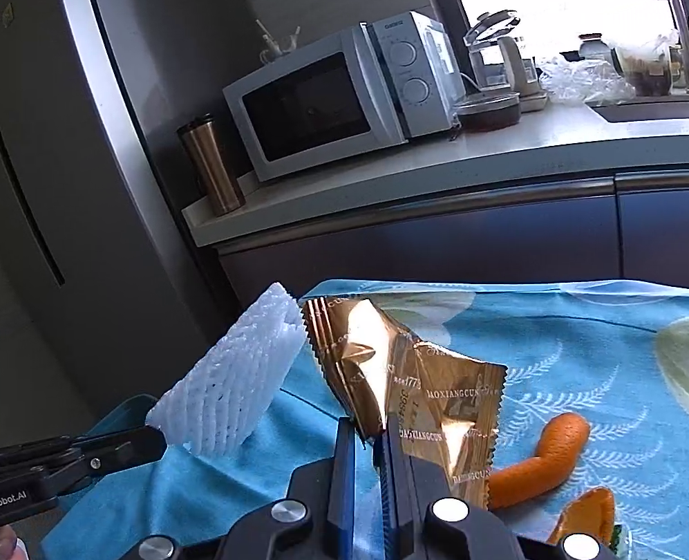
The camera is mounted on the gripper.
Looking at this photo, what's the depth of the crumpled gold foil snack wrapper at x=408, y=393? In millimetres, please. roughly 128 millimeters
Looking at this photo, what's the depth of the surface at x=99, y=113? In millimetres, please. roughly 651 millimeters
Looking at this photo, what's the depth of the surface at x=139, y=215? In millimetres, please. roughly 728 millimeters
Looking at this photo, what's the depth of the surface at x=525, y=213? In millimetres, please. roughly 545 millimeters
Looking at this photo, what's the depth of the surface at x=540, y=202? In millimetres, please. roughly 530 millimeters
